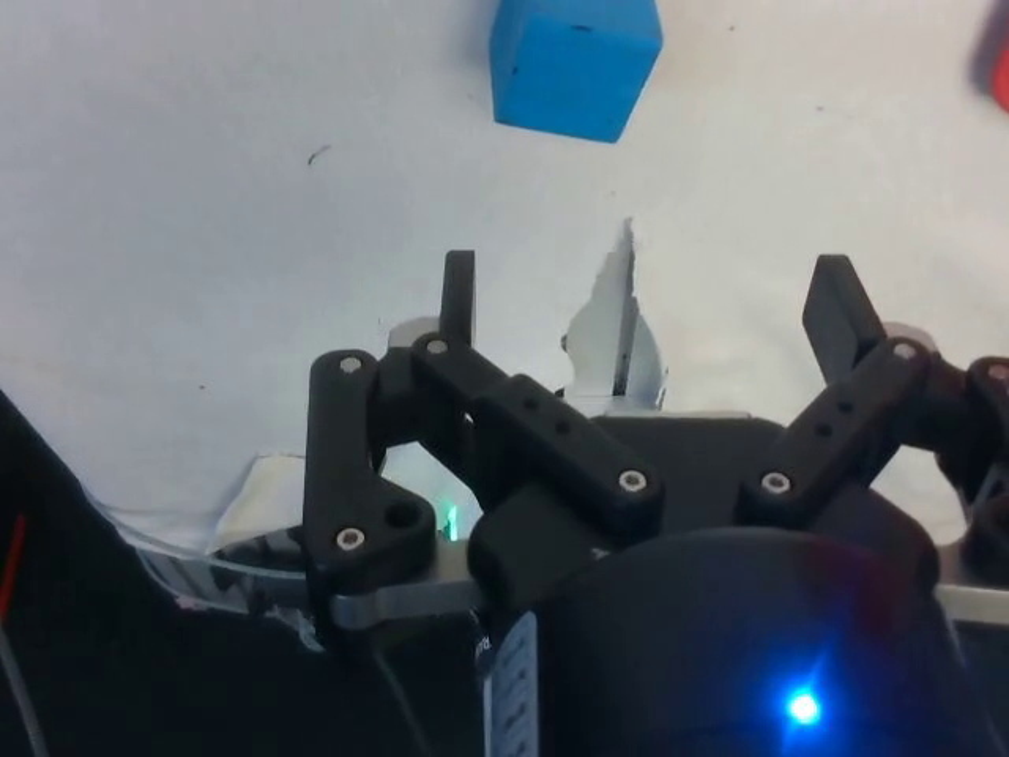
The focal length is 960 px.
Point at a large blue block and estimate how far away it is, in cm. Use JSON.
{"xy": [573, 62], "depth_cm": 34.0}
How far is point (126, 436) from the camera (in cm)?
64.1
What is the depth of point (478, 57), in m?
0.397
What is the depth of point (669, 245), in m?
0.496
